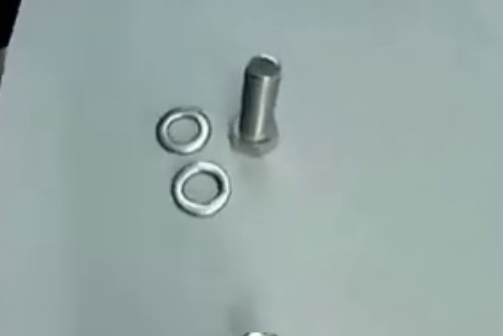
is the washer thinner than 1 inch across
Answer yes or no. no
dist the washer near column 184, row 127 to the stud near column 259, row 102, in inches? 2.8
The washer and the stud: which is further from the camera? washer
